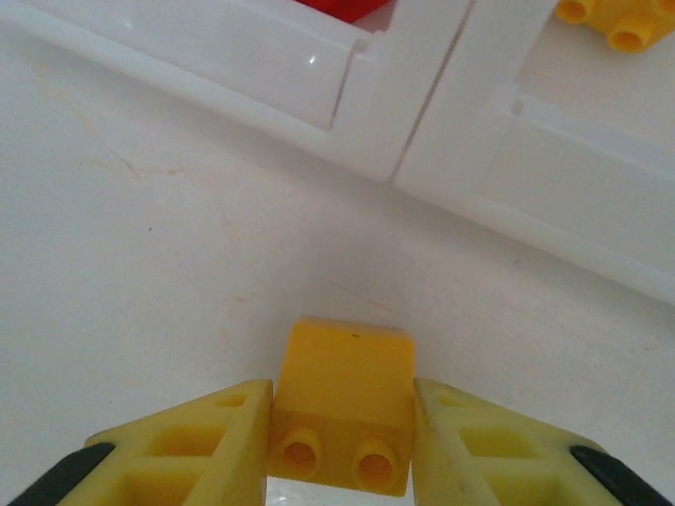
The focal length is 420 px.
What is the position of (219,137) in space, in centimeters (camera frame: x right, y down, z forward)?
(-3.4, -3.4, 12.1)

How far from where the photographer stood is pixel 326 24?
7.4 centimetres

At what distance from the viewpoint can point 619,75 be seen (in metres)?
0.115

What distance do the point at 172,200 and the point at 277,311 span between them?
4.5 centimetres

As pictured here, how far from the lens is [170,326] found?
0.395 feet

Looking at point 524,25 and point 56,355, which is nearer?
point 524,25

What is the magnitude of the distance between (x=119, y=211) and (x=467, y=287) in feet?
0.340

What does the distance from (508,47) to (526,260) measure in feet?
0.227

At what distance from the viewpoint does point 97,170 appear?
0.400 feet

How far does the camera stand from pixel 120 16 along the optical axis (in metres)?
0.084

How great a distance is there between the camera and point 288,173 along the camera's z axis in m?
0.120

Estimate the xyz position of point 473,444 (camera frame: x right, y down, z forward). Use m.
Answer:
(0.024, 0.033, 0.071)

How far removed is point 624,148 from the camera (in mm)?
72

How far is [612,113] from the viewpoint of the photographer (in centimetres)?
11.4

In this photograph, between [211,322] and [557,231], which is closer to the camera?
[557,231]

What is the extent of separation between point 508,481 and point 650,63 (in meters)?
0.120
